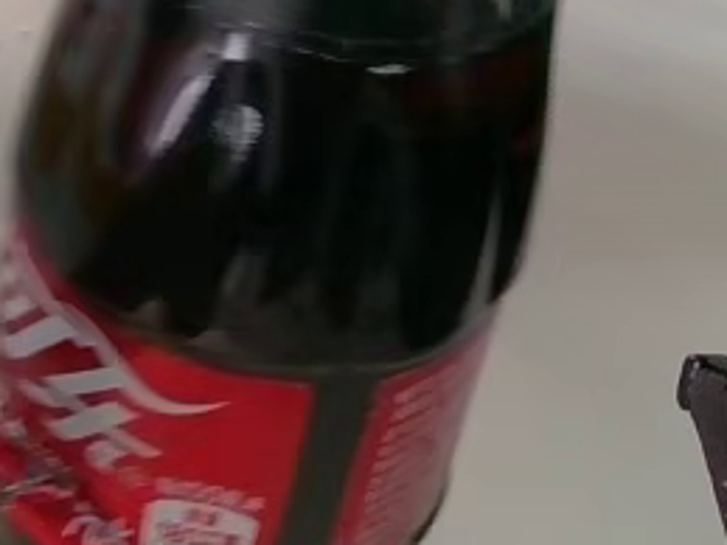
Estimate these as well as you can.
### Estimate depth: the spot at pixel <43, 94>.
around 99 millimetres

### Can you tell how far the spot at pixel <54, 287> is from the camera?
around 99 millimetres

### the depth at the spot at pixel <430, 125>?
around 95 millimetres

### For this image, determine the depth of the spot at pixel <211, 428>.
around 104 millimetres

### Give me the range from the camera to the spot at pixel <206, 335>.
around 97 millimetres

